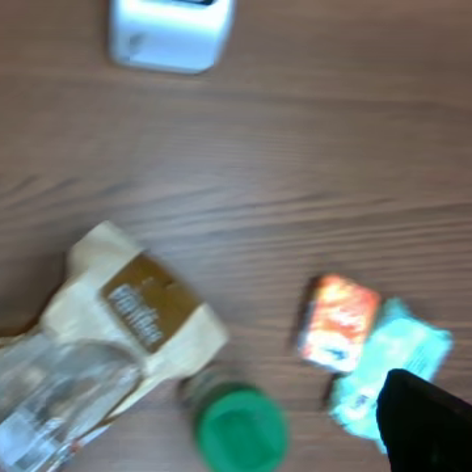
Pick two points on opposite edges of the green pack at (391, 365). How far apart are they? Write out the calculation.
Actual span ≈ 11.9 cm
Opposite edges: (350, 433), (420, 320)
Span in pixels = √((420 − 350)² + (433 − 320)²) = 133 px
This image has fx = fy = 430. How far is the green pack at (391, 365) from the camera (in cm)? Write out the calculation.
Depth = focal length × actual span ÷ span in pixels = 430 × 11.9 ÷ 133 = 38.5 cm
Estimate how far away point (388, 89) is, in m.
0.424
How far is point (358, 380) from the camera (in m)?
0.375
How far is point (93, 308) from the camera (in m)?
0.321
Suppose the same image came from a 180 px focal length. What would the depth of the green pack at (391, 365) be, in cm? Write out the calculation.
Depth = focal length × actual span ÷ span in pixels = 180 × 11.9 ÷ 133 = 16.1 cm
